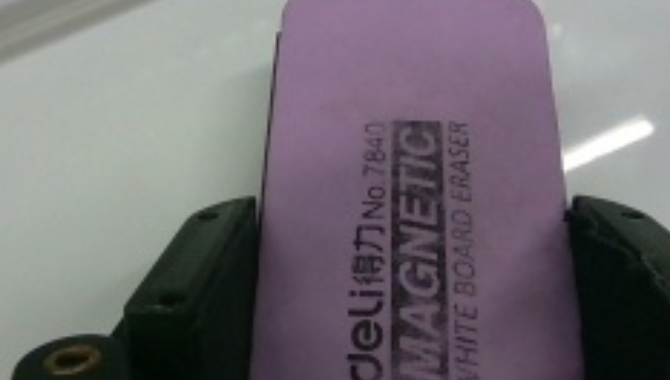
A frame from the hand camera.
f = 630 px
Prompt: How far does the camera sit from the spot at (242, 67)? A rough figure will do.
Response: 157 mm

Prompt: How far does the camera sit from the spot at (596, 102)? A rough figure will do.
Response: 143 mm

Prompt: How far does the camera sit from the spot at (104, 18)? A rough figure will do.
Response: 169 mm

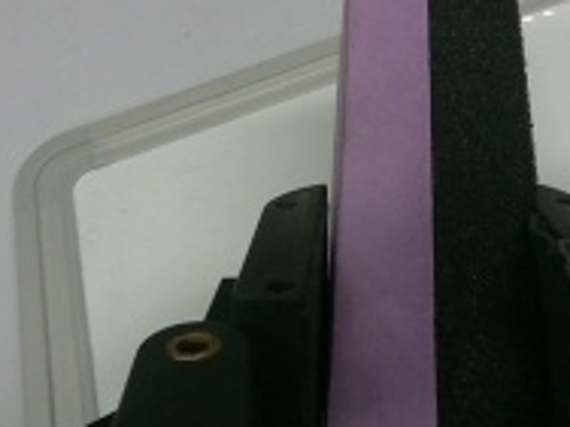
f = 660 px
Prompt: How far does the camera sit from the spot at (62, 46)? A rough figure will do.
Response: 252 mm

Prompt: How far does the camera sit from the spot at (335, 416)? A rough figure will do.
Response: 69 mm

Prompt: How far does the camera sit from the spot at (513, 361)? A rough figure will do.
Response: 71 mm

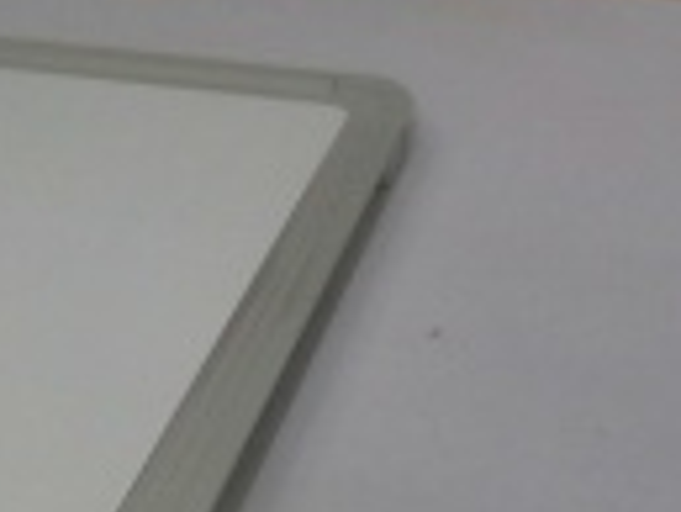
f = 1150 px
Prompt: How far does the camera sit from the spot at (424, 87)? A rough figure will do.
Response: 360 mm

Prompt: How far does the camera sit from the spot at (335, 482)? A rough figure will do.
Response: 224 mm

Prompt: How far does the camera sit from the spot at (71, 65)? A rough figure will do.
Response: 359 mm

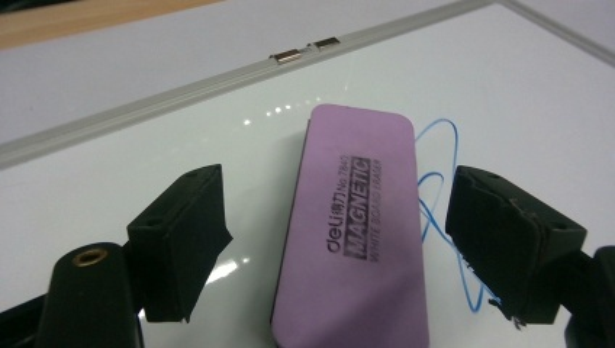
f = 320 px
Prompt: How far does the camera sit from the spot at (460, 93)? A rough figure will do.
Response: 214 mm

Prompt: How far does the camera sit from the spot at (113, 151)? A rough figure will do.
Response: 167 mm

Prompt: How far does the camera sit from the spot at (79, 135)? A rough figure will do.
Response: 172 mm

